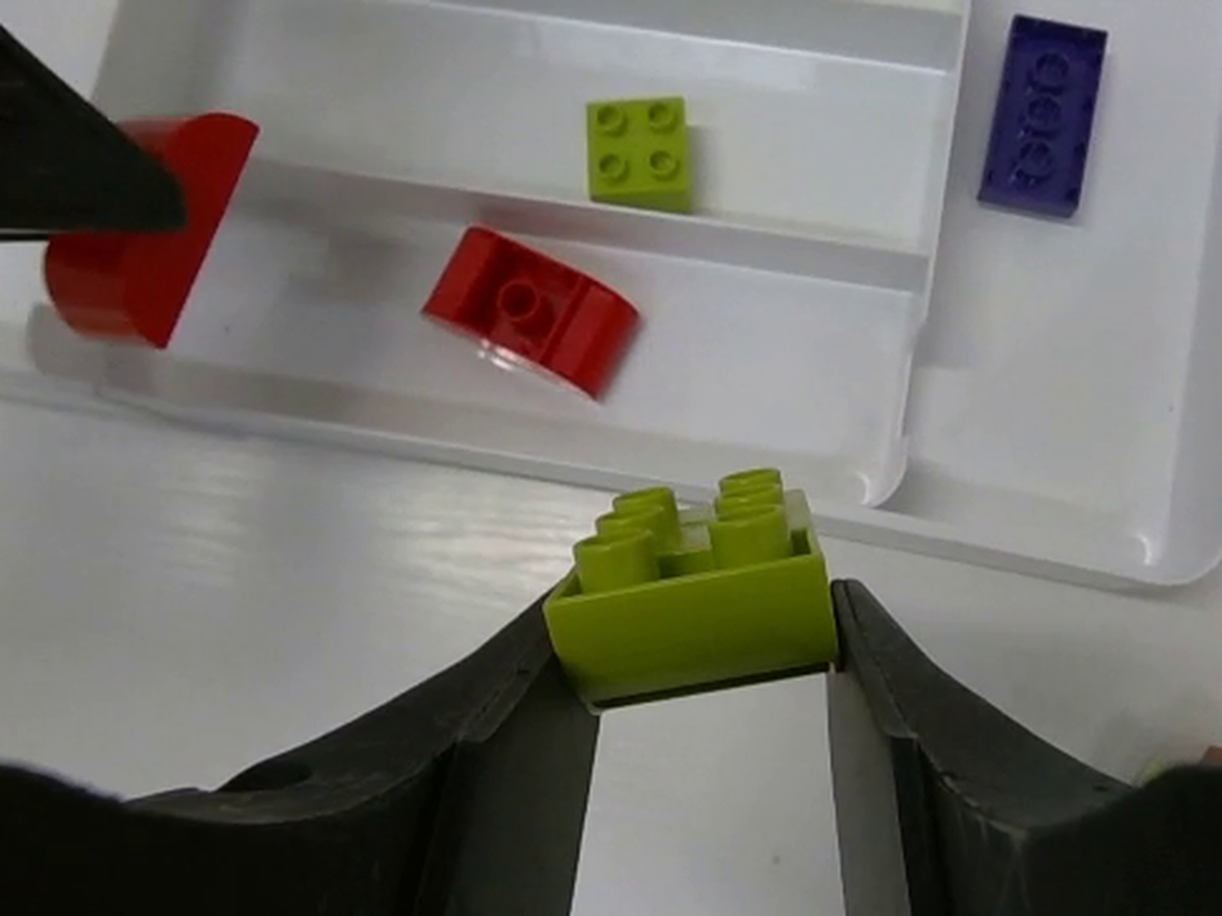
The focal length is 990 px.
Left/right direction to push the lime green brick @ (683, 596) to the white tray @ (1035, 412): right.
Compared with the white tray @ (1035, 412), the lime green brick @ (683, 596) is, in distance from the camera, closer.
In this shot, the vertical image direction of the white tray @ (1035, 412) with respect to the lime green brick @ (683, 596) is up.
